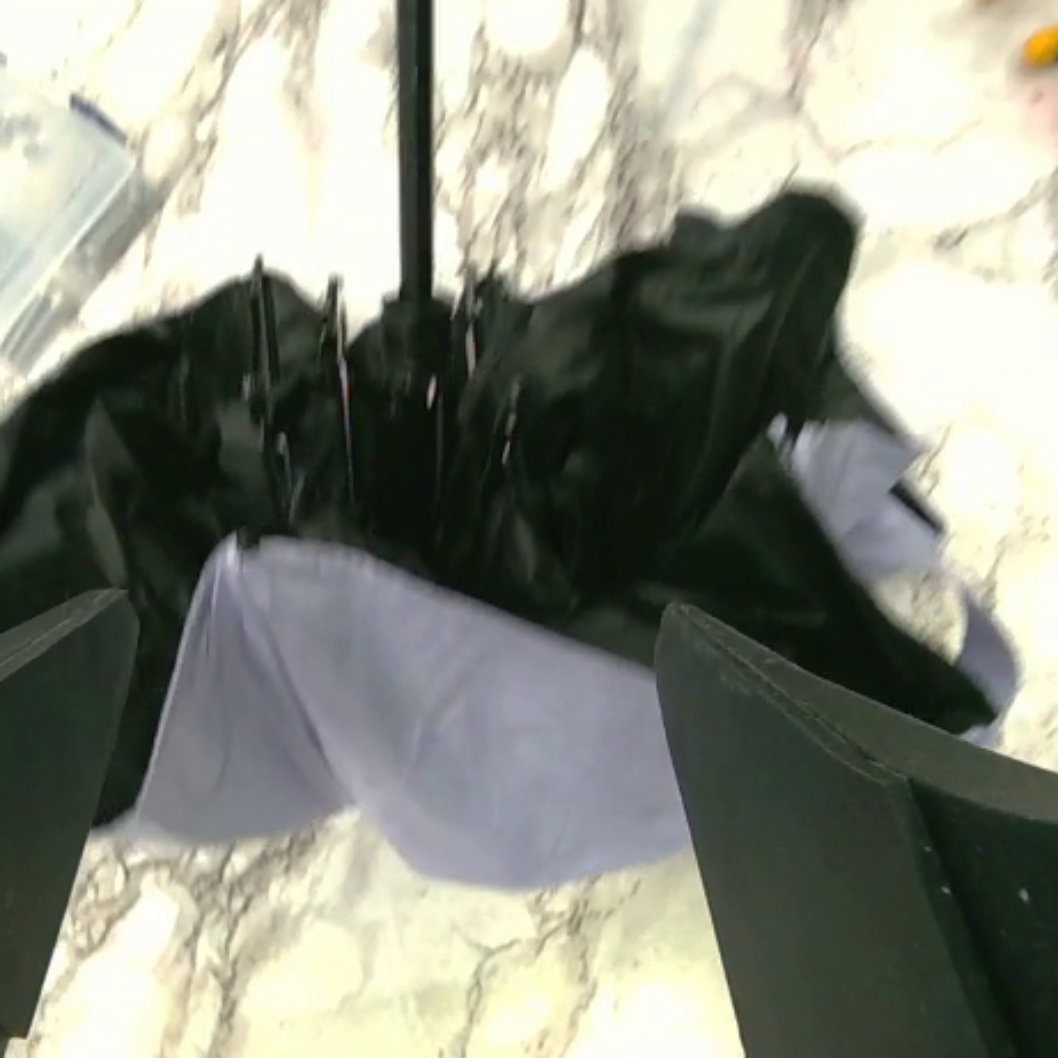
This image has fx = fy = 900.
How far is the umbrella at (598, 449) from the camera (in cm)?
22.6
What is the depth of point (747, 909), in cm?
11.0
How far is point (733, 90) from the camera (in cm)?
39.9
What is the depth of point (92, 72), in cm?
52.5
